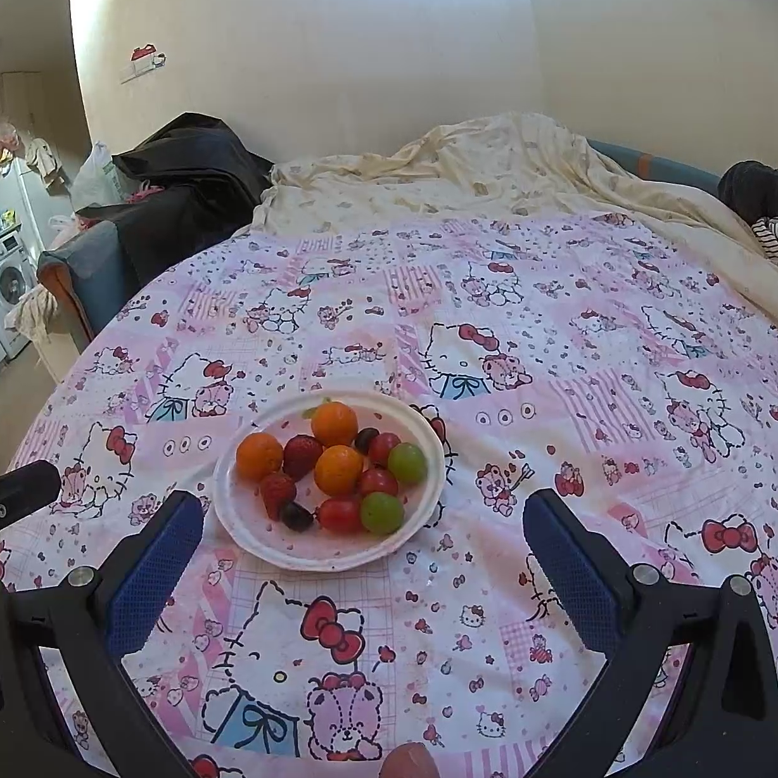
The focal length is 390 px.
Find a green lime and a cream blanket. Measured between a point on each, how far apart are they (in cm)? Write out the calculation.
Green lime: pixel (379, 508), depth ≈ 28.2 cm
Cream blanket: pixel (499, 165), depth ≈ 118.3 cm
Offset across the image ≈ 99.4 cm
Depth offset = 118.3 - 28.2 = 90.1 cm
Total distance = √(offset across the image² + depth offset²) = √(99.4² + 90.1²) = 134.2 cm
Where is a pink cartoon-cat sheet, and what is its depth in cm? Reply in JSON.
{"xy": [569, 353], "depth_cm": 40.1}
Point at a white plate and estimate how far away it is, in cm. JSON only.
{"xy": [320, 551], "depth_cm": 28.0}
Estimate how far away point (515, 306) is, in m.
0.50
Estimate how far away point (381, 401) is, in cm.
38.6
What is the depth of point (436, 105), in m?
1.32
